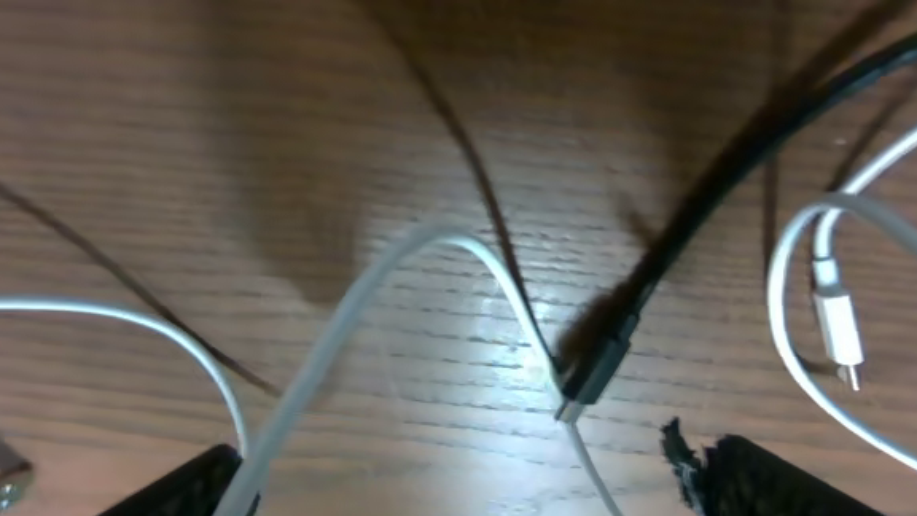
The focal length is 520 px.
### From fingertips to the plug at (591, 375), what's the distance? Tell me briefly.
The fingertips are 4.5 cm from the plug at (591, 375).

